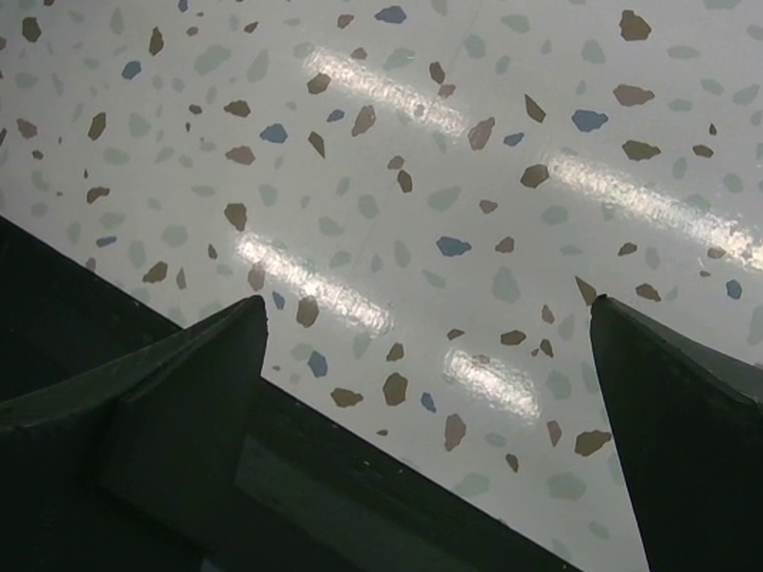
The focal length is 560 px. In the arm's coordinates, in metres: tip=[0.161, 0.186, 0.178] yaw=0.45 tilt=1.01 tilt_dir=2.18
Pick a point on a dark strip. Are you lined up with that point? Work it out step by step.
Dark strip: at (64, 305)
Where the gripper would land if lowered straight down: (503, 308)
Gap right in the image ~ -0.294 m
Gap up in the image ~ 0.000 m
Image right, in the arm's axes = (cos(yaw), sin(yaw)) = (cos(0.45), sin(0.45)) = (0.900, 0.435)
Image up, in the arm's axes = (-sin(yaw), cos(yaw)) = (-0.435, 0.900)
Move = gap right * image right + gap up * image up = -0.294 * (0.900, 0.435) + 0.000 * (-0.435, 0.900) = (-0.265, -0.128) m
Target = tip + move = (0.161, 0.186) + (-0.265, -0.128) = (-0.104, 0.058) m
Length of the move = sqrt((-0.265)**2 + (-0.128)**2) = 0.294 m
Lined up (within 0.02 m)? 0.294 >= 0.02, so no
